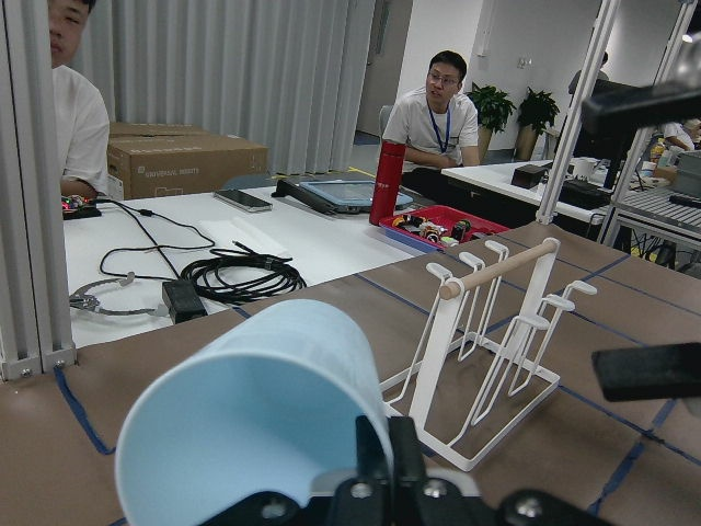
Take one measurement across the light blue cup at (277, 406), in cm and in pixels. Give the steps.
True size ≈ 7.5 cm
Endpoints: (118, 438), (378, 386)
Apparent size = √((378 - 118)² + (438 - 386)²) = 265 px
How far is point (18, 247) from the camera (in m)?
0.45
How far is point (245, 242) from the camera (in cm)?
110.3
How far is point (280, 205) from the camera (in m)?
1.40
